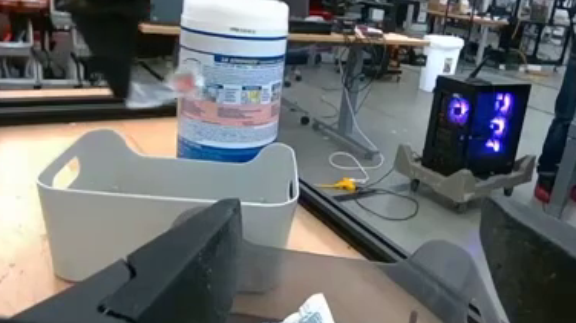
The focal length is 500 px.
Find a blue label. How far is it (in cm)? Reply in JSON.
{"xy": [233, 75], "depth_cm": 49.1}
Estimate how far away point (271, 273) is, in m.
0.391
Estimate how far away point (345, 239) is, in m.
0.522
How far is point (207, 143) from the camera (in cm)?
50.8
